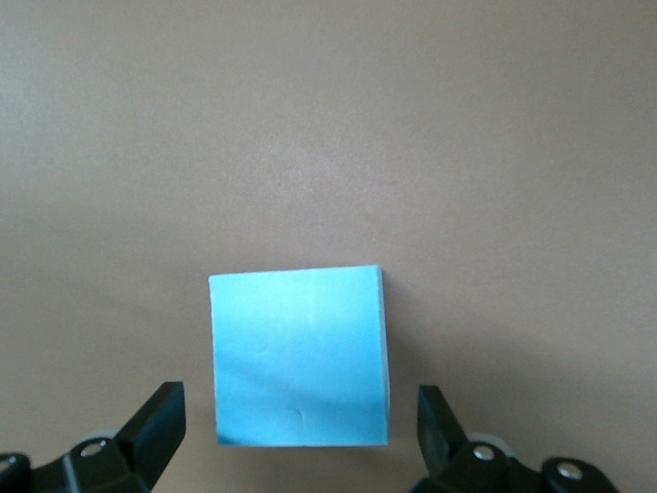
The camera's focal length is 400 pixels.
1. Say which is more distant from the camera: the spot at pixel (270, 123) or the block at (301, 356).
The spot at pixel (270, 123).
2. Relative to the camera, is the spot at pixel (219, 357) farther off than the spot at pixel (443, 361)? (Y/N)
N.
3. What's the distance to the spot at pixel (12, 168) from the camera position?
Roughly 22.1 cm.
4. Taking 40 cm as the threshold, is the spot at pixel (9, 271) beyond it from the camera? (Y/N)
N.
